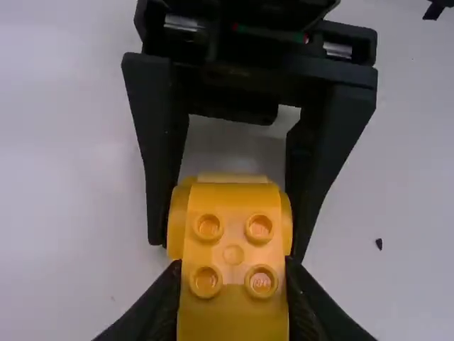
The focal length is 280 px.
Query: How far off is the yellow block near (x=229, y=229) from the fingertips in each gripper direction (cm)? Leave out the unit. Use signs: + is right and up and forward.
Result: (-0.2, 1.8, 0.1)
